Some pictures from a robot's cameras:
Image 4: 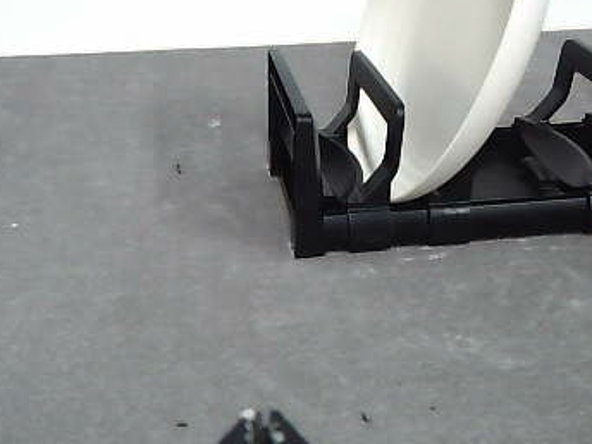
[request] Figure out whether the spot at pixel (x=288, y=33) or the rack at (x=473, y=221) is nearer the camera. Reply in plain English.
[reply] Going with the rack at (x=473, y=221).
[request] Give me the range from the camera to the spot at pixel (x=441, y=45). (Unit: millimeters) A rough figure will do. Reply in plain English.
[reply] Depth: 457 mm.
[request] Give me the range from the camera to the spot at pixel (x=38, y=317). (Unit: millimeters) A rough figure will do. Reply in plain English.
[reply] The camera is 360 mm from the spot at pixel (x=38, y=317).
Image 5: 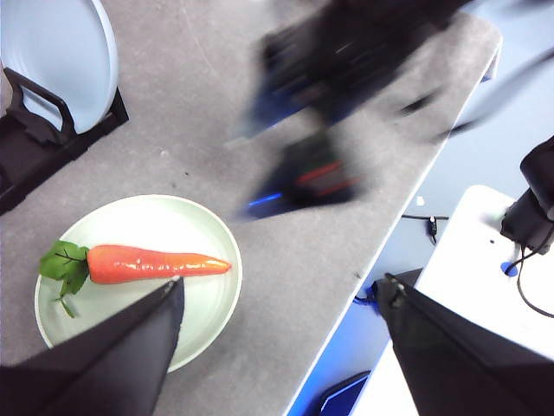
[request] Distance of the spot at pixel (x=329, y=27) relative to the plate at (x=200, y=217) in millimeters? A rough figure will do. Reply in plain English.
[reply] It's about 263 mm.
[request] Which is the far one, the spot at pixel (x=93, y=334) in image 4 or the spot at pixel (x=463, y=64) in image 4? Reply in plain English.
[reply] Farther: the spot at pixel (x=463, y=64) in image 4
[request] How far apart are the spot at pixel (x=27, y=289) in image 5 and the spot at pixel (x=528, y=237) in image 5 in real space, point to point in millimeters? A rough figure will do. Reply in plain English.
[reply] Around 552 mm.
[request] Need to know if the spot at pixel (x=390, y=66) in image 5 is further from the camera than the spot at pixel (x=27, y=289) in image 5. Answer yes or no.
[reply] No
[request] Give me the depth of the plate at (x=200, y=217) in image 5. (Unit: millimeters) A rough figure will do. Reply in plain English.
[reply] Somewhere near 441 mm.
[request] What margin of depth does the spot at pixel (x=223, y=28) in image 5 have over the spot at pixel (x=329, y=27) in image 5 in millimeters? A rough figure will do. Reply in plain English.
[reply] The spot at pixel (x=223, y=28) in image 5 is farther by 436 mm.
